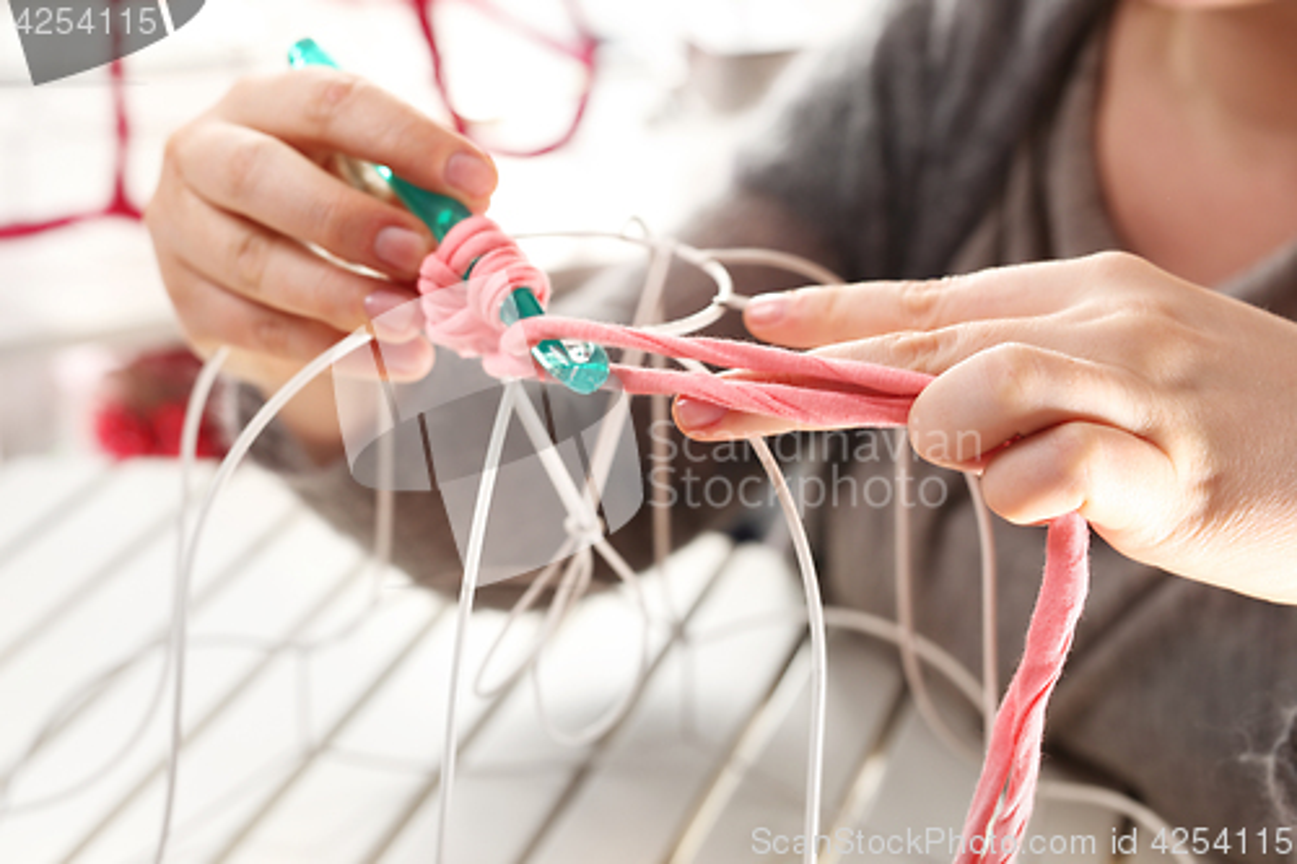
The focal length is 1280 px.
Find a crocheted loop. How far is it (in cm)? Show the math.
Position in the image: (478, 294)
Edge pixels: (468, 219), (488, 372)
Span in the image = √((488 - 468)² + (372 - 219)²) = 154 px
Real span ≈ 4.3 cm
Depth = focal length × real span / span in the image = 1280 × 4.3 / 154 = 35.7 cm
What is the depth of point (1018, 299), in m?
0.38
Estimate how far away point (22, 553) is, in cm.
52.3
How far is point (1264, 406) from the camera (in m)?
0.35
